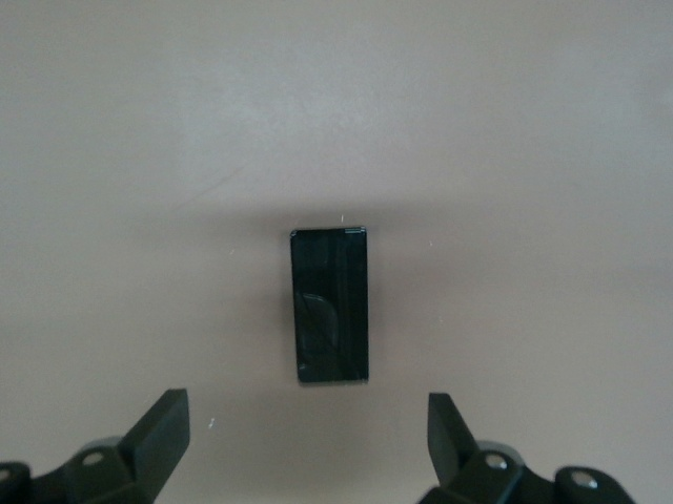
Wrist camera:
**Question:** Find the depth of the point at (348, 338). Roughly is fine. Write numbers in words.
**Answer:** thirty-nine centimetres

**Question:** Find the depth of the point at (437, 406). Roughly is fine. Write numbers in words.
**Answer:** thirteen centimetres

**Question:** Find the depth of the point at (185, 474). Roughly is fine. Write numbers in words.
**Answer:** forty-three centimetres

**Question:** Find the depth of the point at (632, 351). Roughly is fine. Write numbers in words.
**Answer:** forty-four centimetres

